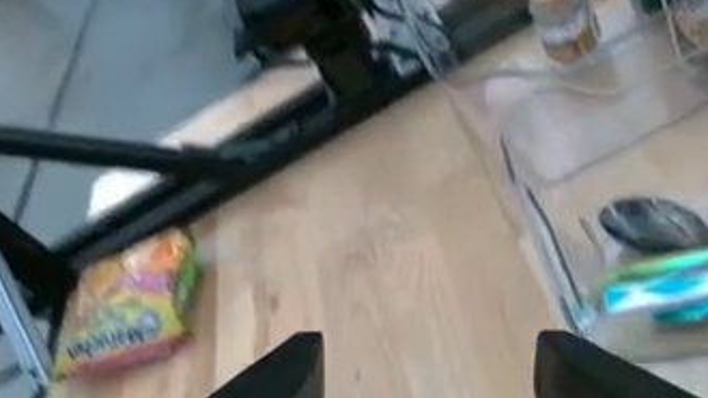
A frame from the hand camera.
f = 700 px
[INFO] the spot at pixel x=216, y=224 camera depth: 64 centimeters
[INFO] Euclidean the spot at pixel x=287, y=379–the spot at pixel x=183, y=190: 61 centimeters
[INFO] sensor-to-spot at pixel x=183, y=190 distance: 67 centimeters
